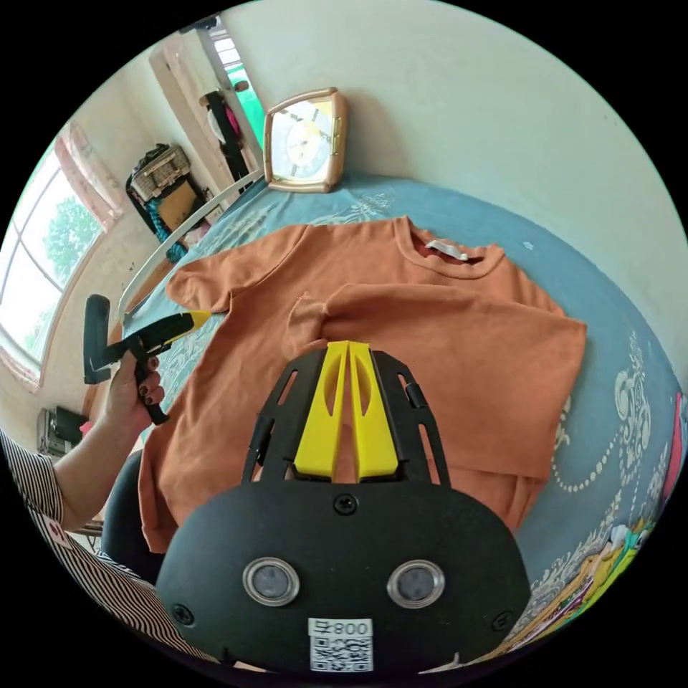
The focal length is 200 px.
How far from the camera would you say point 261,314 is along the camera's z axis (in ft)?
1.28

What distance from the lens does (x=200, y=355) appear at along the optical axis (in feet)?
1.29

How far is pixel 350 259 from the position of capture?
41.1 centimetres

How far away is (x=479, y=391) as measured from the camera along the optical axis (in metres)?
0.24

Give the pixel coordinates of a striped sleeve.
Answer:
(43, 476)

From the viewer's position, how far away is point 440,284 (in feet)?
1.10

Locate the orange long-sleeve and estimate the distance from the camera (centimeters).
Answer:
[401, 337], 30.3 centimeters

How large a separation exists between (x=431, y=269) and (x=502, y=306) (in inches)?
5.82

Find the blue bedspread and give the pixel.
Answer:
(609, 337)

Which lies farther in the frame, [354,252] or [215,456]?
[354,252]

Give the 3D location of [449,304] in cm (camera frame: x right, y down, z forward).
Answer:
(16.6, -7.1, 29.2)

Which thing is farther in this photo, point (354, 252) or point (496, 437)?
point (354, 252)

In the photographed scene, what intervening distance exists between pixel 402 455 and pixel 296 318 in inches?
11.94

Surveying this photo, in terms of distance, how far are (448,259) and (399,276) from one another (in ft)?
0.39

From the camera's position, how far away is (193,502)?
23.1cm

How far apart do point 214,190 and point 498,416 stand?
265.7 cm

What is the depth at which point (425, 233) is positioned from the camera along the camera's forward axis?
0.39 m

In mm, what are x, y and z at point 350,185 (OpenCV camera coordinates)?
(17, -589, 584)

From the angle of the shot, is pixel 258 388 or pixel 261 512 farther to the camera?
pixel 258 388

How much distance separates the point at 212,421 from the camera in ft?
1.00

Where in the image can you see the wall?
(502,107)
